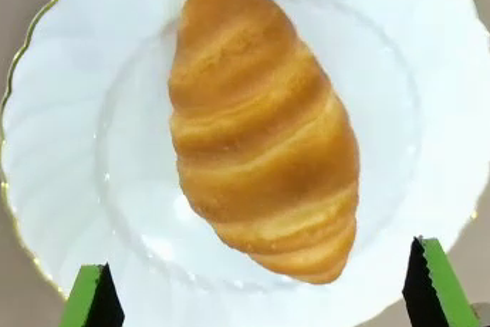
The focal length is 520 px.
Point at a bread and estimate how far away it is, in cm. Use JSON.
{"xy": [260, 122], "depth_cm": 17.4}
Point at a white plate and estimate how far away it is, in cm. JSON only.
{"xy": [395, 33], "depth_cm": 20.2}
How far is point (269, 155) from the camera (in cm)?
17.5
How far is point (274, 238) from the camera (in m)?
0.189
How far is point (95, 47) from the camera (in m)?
0.186
